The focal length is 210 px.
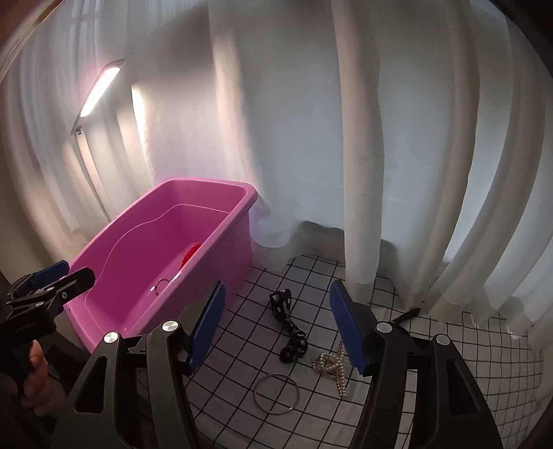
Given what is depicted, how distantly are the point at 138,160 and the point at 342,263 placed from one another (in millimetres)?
615

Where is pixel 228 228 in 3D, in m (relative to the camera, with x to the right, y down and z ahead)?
(-0.067, -0.007, 0.286)

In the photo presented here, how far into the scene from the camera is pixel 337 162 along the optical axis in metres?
0.341

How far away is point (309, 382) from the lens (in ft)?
0.903

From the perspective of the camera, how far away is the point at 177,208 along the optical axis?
0.462 metres

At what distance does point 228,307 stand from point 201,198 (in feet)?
0.760

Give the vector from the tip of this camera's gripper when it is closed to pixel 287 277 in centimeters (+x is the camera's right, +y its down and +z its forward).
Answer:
(1.9, 5.6, 31.6)

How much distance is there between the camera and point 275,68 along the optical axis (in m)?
0.241

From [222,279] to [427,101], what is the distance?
42.5 cm

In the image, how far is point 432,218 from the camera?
0.238m

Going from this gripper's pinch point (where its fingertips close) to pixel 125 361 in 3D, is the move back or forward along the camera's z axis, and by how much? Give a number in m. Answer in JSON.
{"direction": "back", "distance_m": 0.074}

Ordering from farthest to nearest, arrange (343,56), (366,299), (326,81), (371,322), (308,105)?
(366,299) > (308,105) > (326,81) > (343,56) > (371,322)

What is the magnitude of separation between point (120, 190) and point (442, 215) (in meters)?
0.778

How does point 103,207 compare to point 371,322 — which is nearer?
point 371,322

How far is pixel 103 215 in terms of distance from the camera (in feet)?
1.583

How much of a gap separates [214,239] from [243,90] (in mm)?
206

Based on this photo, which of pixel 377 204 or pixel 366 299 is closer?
pixel 377 204

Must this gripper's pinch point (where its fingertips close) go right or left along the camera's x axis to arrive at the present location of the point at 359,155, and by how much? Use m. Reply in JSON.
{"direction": "right", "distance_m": 0.092}

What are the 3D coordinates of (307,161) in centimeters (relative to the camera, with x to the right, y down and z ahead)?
(5.3, -12.9, 36.4)

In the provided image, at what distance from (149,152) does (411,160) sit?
495 millimetres

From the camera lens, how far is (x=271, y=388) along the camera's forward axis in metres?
0.272

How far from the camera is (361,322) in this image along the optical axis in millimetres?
79

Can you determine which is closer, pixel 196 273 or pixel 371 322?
pixel 371 322

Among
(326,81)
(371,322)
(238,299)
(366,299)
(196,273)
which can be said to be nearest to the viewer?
(371,322)

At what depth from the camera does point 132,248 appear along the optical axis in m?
0.372

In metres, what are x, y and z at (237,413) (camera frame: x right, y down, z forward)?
(-0.062, 0.279, 0.237)

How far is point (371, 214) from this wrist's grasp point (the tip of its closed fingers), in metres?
0.183
